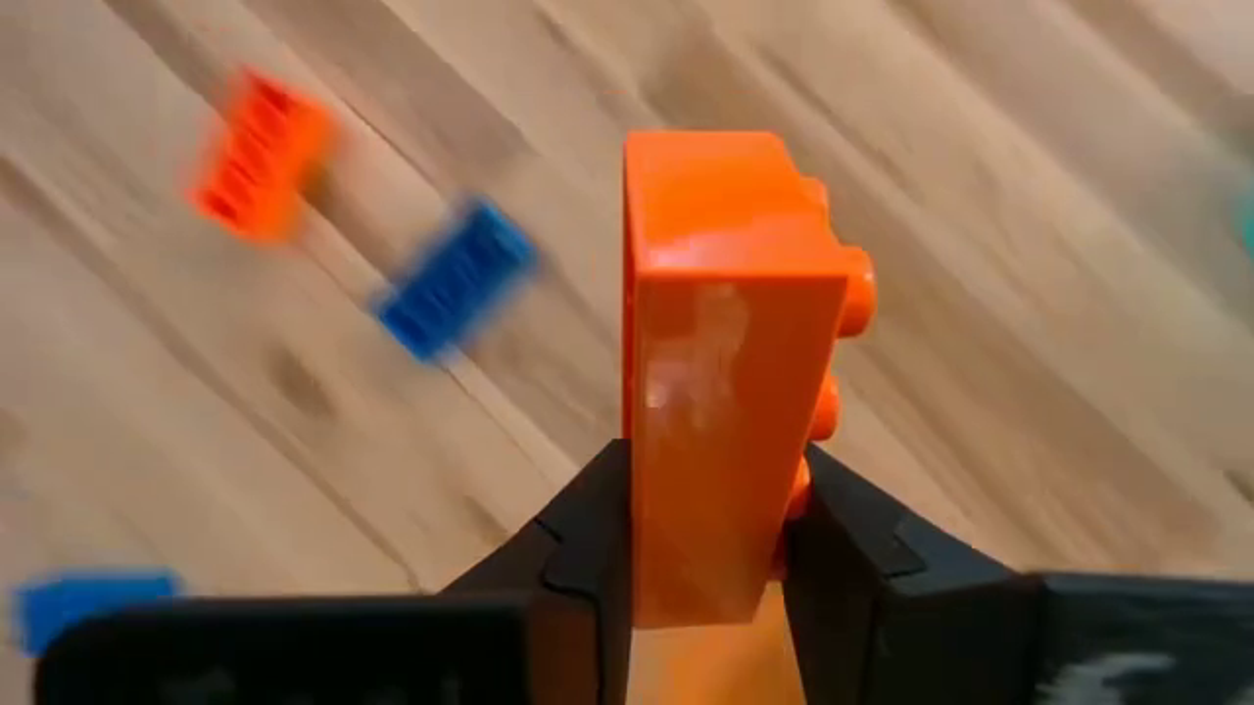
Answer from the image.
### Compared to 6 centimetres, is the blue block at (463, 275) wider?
no

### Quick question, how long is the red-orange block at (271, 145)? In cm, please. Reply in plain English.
The longest visible dimension of the red-orange block at (271, 145) is 6.4 centimetres.

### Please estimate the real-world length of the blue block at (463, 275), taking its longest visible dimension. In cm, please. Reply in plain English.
The maximum extent of the blue block at (463, 275) is roughly 6.7 centimetres.

